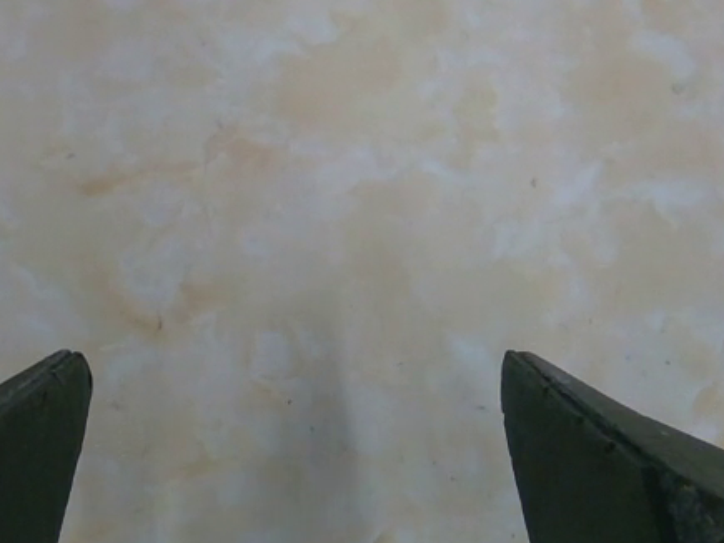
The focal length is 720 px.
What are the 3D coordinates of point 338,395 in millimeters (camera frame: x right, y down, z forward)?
(-8, 40, 232)

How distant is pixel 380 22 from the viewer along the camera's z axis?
27.9 centimetres

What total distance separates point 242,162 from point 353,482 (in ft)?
0.39

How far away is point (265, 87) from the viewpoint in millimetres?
271

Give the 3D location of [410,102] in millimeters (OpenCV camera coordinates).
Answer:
(17, -62, 267)

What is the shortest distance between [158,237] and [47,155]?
0.06 m

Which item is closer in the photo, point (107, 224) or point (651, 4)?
point (107, 224)

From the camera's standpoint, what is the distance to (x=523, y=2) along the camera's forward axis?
28.1 cm

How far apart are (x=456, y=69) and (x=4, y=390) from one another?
206 millimetres

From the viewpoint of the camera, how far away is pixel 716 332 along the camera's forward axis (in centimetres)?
23.7

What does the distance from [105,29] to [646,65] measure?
207 mm

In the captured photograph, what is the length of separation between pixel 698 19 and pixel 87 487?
271 millimetres

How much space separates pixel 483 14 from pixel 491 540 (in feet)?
0.62

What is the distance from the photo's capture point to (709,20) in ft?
0.91

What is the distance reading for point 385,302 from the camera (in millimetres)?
242

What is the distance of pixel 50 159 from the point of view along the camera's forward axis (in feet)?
0.86

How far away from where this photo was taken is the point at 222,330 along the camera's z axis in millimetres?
240

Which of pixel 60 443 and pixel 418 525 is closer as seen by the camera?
pixel 60 443

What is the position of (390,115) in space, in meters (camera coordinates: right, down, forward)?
(0.010, -0.057, 0.266)

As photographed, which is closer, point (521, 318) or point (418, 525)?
point (418, 525)

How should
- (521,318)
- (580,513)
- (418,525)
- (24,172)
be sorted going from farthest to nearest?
(24,172) → (521,318) → (418,525) → (580,513)

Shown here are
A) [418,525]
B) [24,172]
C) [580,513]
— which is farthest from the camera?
[24,172]

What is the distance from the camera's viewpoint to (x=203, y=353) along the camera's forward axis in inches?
9.33
